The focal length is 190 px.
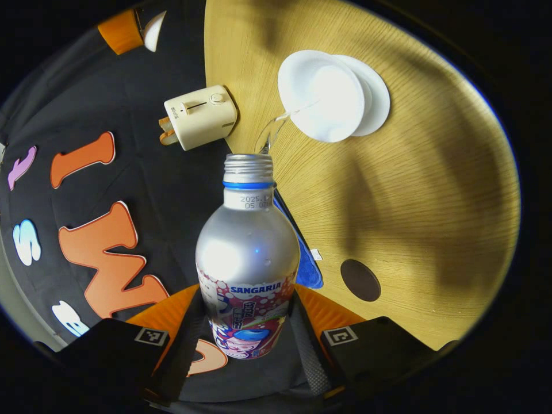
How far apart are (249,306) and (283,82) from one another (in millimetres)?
195

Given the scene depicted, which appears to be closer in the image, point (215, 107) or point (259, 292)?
point (259, 292)

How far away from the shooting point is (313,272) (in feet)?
1.36

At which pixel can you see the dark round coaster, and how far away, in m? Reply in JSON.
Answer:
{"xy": [360, 280], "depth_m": 0.271}

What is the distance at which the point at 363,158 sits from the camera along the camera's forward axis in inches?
6.99

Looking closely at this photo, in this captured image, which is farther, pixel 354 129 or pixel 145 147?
pixel 145 147

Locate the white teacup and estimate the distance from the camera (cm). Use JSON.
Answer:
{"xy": [321, 94], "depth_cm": 12.1}

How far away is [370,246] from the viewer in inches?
8.89

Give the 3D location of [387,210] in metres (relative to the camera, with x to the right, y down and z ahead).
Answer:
(0.126, 0.004, 0.178)

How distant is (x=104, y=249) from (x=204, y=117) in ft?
1.68

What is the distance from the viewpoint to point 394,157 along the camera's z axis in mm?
140

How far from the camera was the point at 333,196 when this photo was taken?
0.848 feet

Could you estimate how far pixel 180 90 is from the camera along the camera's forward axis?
0.44m

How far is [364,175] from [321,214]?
0.13m

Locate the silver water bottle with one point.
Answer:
(248, 253)

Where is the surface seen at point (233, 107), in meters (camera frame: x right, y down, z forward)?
(-0.090, -0.274, 0.374)

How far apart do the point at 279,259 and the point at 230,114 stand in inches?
16.50

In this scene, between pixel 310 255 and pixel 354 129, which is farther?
pixel 310 255

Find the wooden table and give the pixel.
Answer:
(424, 190)

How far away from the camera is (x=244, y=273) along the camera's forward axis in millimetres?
80

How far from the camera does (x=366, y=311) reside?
286mm
